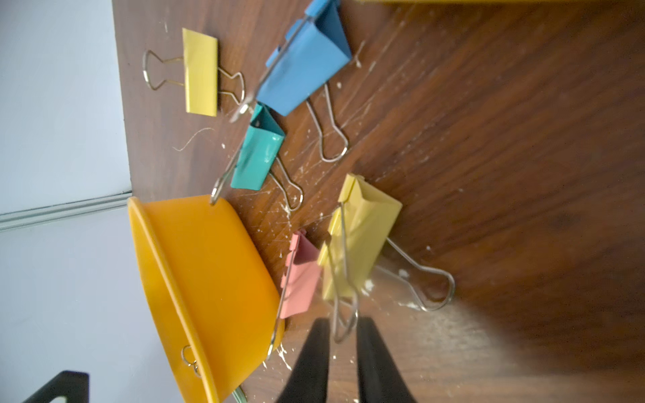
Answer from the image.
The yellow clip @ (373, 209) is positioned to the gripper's right.
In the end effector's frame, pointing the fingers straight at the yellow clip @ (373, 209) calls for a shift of 0.016m to the right and 0.046m up.
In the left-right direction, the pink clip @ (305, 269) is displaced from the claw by 0.016m to the left.
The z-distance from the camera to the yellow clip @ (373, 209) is 0.090m.
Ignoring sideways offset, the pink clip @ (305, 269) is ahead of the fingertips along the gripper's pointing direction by 0.041m.
